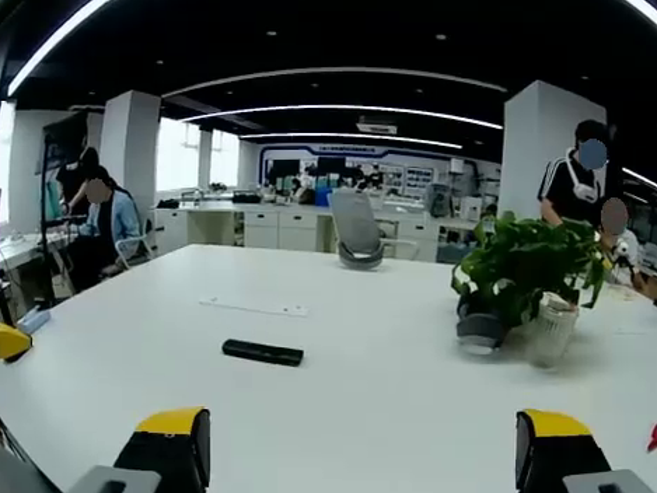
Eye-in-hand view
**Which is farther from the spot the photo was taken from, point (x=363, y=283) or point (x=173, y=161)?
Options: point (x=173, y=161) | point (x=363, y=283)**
point (x=173, y=161)

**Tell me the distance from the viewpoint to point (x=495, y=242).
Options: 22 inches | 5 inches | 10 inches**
22 inches

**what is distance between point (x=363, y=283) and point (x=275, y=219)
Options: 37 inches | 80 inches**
80 inches

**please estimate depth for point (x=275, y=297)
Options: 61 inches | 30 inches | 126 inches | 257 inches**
30 inches

